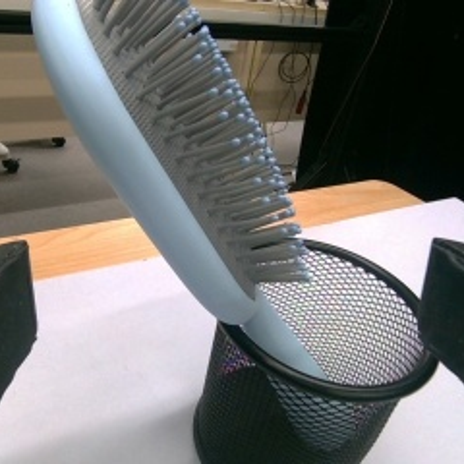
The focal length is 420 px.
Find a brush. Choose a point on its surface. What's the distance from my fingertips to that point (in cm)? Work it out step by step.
Where the fingertips would meet: at (218, 259), depth ≈ 11.4 cm
Brush: at (155, 103), depth ≈ 9.9 cm
Ahead = object depth - fingertip depth = 9.9 - 11.4 = -1.5 cm
Right of the fingertips ≈ -1.6 cm
Down from the fingertips ≈ -3.8 cm
Straight-line distance = √(ahead² + right² + down²) = √((-1.5)² + (-1.6)² + (-3.8)²) = 4.4 cm
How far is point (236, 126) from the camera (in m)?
0.10
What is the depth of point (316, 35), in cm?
115.3
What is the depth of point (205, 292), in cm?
12.2
